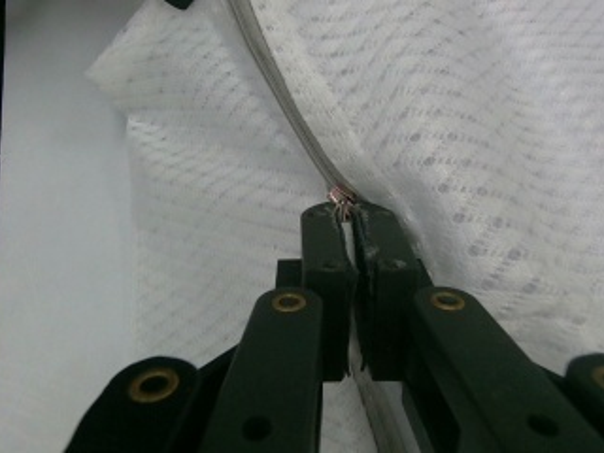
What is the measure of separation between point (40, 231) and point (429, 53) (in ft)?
0.542

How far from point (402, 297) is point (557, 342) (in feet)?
0.143

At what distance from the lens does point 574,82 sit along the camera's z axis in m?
0.136

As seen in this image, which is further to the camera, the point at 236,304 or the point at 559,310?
the point at 236,304

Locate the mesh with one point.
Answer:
(535, 133)

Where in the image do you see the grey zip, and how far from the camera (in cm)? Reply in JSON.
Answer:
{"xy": [285, 93], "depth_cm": 11.2}

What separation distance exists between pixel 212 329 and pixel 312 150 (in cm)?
6.6

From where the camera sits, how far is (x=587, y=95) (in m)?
0.132

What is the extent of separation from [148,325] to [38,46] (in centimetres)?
19.7

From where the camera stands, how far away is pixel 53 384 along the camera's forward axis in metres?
0.141

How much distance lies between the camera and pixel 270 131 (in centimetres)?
12.6

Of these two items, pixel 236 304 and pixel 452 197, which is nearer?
pixel 452 197

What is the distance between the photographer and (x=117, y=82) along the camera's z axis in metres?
0.175

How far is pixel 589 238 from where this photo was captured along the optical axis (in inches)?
4.43

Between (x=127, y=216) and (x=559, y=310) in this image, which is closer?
(x=559, y=310)

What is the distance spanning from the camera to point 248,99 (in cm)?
13.0

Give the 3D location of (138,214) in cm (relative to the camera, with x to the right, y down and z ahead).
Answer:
(-6.4, -0.5, 16.3)

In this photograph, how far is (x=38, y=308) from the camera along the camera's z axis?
0.157 meters

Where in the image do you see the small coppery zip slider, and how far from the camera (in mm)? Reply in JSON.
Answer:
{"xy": [342, 199], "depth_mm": 105}

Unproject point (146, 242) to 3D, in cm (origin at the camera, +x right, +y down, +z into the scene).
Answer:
(-5.8, 0.6, 15.7)
